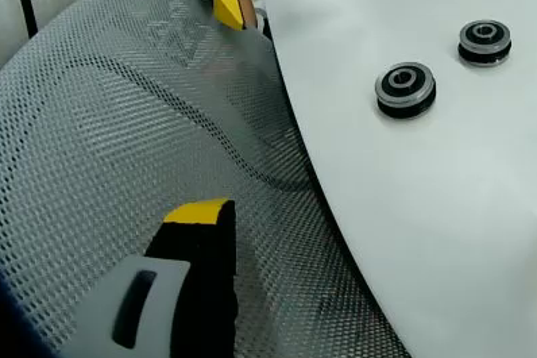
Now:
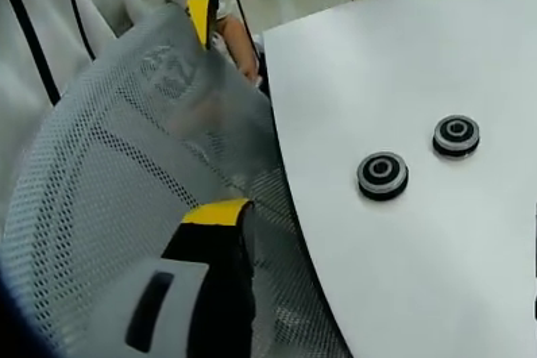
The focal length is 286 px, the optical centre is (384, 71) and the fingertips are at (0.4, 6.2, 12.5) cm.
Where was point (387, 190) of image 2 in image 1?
[410, 103]
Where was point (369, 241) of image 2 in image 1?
[393, 166]
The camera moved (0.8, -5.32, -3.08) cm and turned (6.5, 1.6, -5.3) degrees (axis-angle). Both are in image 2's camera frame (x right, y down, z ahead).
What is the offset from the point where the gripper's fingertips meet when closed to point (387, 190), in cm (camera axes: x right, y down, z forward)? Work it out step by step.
Same point in image 1: (410, 103)
Lens distortion: too large to triangulate
Depth ≈ 21.6 cm
Right of the camera ≈ 0.2 cm
Down from the camera ≈ 9.6 cm
Offset = (right, down, depth) - fingertips = (0.2, 9.6, 21.6) - (0.4, 6.2, 12.5) = (-0.2, 3.4, 9.1) cm
Between the fingers? no
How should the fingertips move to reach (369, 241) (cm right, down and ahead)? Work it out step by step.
Same point in image 1: (393, 166)
Lens distortion: too large to triangulate
Depth ≈ 19.2 cm
Right of the camera ≈ -1.2 cm
Down from the camera ≈ 13.0 cm
Offset = (right, down, depth) - fingertips = (-1.2, 13.0, 19.2) - (0.4, 6.2, 12.5) = (-1.6, 6.8, 6.7) cm
Between the fingers? no
